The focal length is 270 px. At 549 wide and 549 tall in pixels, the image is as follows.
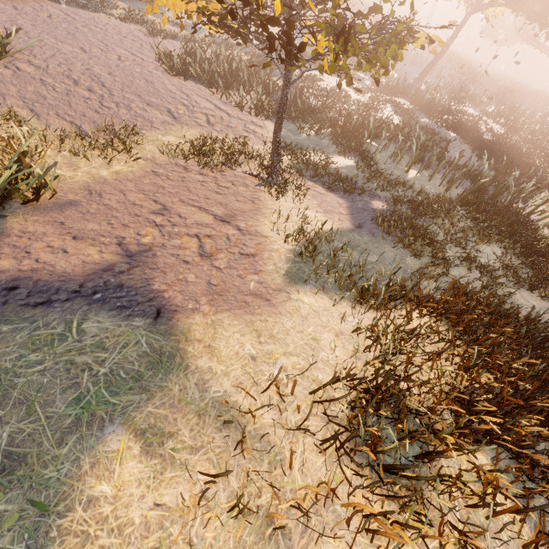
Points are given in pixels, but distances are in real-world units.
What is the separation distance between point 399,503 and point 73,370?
3401 millimetres

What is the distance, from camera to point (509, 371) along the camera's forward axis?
426 centimetres

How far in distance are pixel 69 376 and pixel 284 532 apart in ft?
8.14

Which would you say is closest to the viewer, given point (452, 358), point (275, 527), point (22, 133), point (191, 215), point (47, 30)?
point (275, 527)

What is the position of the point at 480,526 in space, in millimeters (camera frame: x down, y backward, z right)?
(2191, -2389, 1795)

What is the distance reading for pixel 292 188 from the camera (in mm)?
7598

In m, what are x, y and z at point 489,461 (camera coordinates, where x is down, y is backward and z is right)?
(2.14, -3.14, 2.46)

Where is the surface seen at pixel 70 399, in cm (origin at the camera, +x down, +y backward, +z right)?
(120, -264, -196)

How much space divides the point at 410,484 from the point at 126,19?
72.4 feet

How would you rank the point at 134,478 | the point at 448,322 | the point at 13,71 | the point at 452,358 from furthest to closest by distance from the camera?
1. the point at 13,71
2. the point at 448,322
3. the point at 452,358
4. the point at 134,478

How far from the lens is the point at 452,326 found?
4.63 meters

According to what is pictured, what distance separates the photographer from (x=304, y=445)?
2.74 m

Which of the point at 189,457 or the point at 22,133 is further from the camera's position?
the point at 22,133

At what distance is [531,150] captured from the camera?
1955 centimetres

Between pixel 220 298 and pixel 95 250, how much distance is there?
7.10 feet

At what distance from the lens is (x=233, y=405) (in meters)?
2.90

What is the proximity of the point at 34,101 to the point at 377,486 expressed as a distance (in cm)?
1125

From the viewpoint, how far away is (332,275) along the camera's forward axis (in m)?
4.92

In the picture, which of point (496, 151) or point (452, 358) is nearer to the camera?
point (452, 358)

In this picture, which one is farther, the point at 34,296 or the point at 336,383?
the point at 34,296

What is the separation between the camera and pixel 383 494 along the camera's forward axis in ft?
8.05

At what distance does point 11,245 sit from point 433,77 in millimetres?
37382

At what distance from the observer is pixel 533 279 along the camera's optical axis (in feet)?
28.2
